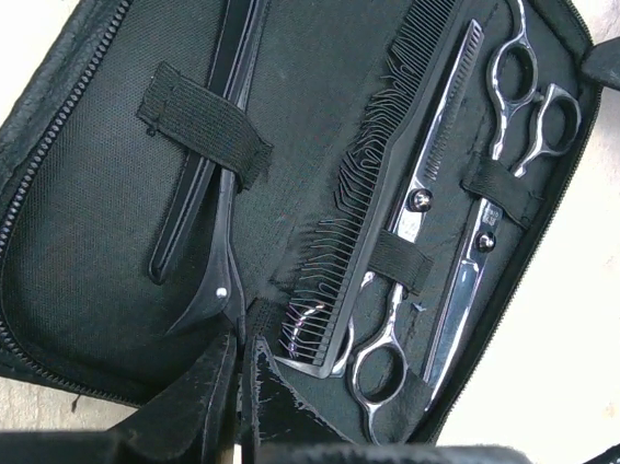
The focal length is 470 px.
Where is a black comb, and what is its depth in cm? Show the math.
Location: (377, 159)
Opposite edges: (339, 168), (397, 190)
Size in pixels = √((397 - 339)² + (190 - 168)²) = 62 px
Real size ≈ 2.3 cm
Distance = focal length × real size / size in pixels = 470 × 2.3 / 62 = 17.4 cm
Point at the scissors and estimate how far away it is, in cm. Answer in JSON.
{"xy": [477, 245], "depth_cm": 18.9}
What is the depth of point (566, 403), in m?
0.239
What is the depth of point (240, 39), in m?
0.142
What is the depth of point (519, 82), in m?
0.189
